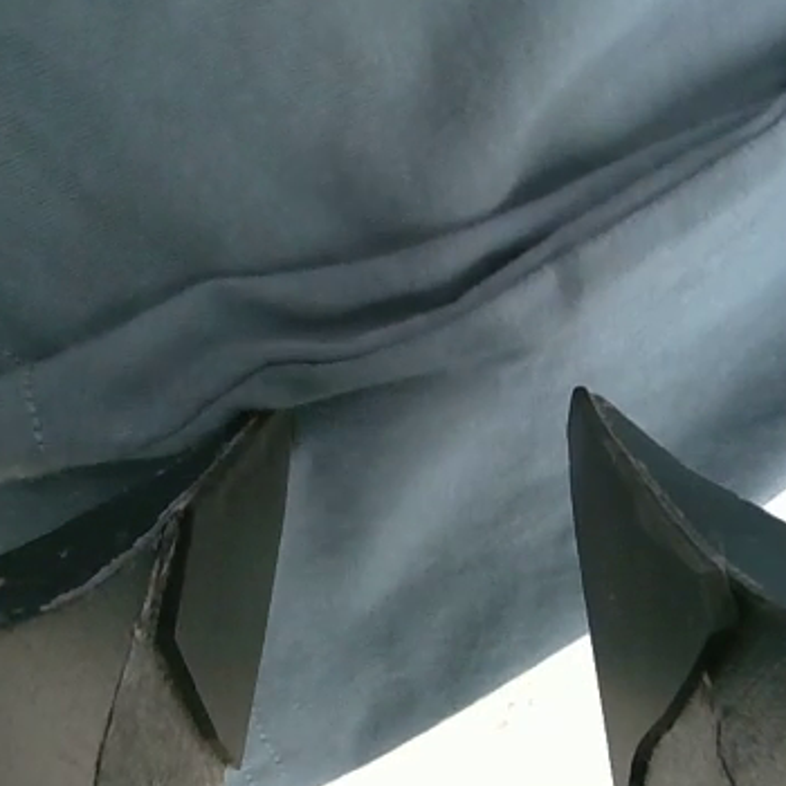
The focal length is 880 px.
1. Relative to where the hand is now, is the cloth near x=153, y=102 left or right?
left
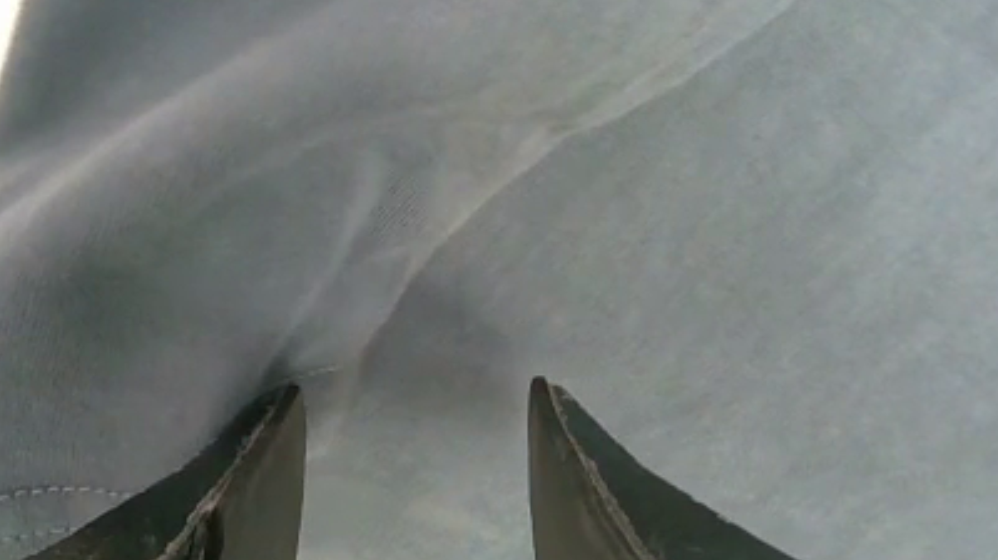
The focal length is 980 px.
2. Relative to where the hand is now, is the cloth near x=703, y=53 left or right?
right
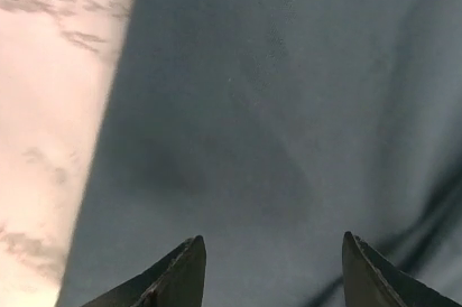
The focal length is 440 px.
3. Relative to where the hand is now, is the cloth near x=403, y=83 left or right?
right
